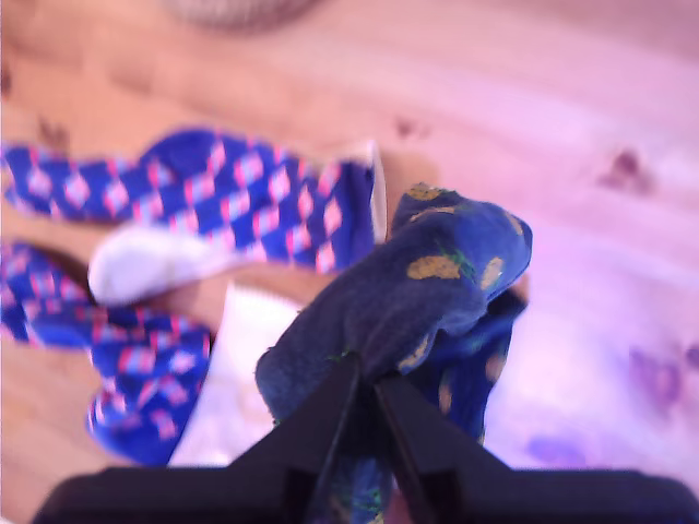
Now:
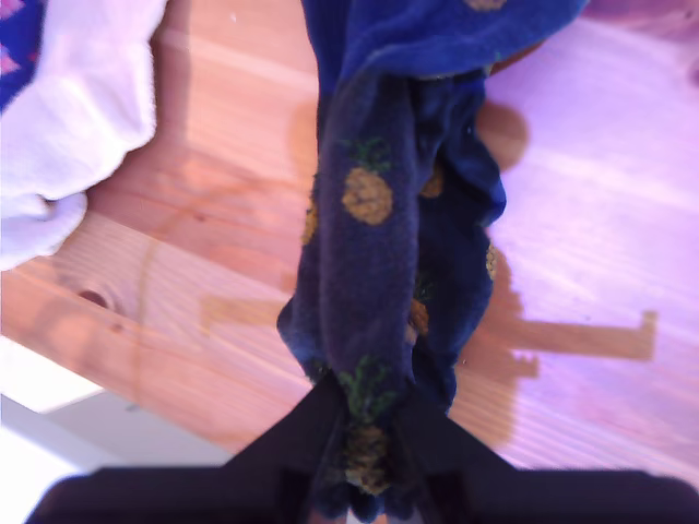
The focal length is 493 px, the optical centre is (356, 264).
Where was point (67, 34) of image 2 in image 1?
[209, 407]
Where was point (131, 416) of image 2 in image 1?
out of view
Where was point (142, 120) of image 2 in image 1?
hidden
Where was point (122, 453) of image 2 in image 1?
out of view
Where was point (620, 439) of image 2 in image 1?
out of view
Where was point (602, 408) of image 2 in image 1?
out of view
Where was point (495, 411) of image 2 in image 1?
out of view
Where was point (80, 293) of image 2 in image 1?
out of view
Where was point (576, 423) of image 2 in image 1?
out of view
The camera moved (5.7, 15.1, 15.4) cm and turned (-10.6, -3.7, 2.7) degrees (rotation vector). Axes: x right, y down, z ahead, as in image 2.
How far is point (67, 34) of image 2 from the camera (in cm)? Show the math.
In image 1: (209, 407)
Lens distortion: small
Corrected for the turn = (209, 407) rotated by (10.6, 3.7, -2.7) degrees = (252, 316)
Parallax in y = 316 − 34 = 282 px
Pixels from centre = 316 − 264 = 52 px
Depth = (focal length × move down − pixels from centre × move ahead) / parallax = (493 × 15.1 − 52 × 15.4) / 282 = (7444.3 − 800.8) / 282 = 6643.5 / 282 = 23.6 cm
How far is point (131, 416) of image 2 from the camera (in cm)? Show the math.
In image 1: out of view, so can't triangulate
Depth ≈ 25.6 cm
